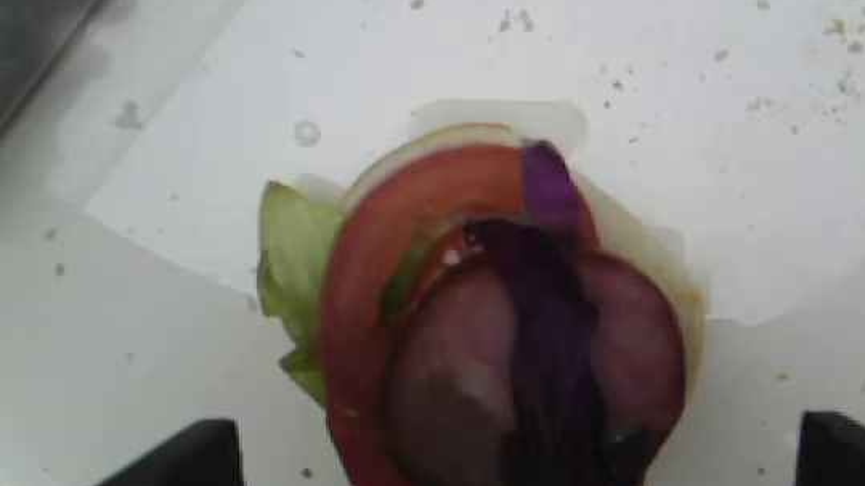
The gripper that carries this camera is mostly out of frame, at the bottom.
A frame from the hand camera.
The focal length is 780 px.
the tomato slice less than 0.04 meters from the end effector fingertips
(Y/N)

N

